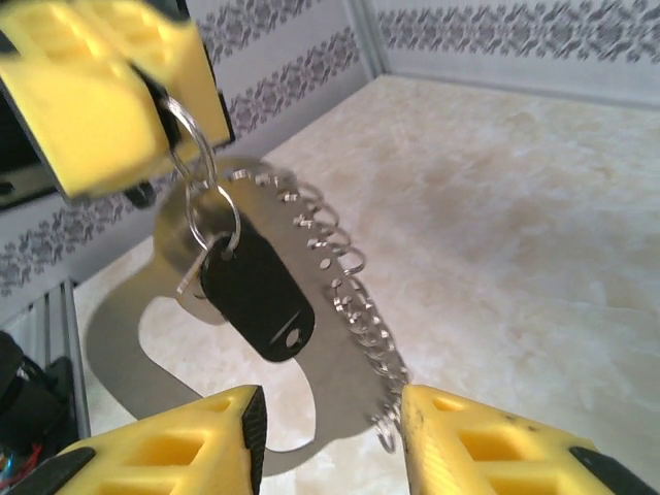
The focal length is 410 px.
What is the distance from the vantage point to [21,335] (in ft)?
2.056

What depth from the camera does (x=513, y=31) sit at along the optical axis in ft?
1.893

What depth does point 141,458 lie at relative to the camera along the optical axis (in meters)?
0.067

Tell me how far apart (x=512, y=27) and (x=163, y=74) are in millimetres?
632

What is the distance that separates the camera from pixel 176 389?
0.432m

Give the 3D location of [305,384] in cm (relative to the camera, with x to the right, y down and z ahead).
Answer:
(-2.3, 12.3, 37.8)

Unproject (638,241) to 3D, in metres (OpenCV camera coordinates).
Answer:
(0.271, -0.009, 0.352)

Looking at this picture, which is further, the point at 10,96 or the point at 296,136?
the point at 296,136

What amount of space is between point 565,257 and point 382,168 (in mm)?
285

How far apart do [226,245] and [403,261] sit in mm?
342

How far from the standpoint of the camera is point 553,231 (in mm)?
395

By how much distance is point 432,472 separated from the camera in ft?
0.225

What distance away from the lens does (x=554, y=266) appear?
36.7 centimetres

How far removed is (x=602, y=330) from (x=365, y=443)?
205 mm

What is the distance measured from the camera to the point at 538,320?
0.337m

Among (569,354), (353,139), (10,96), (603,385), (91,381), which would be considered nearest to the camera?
(10,96)

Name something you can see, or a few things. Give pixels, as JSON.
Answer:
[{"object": "thin wire ring", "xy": [205, 155]}, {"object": "keyring", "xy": [256, 297]}]

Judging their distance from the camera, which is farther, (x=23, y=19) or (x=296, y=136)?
(x=296, y=136)
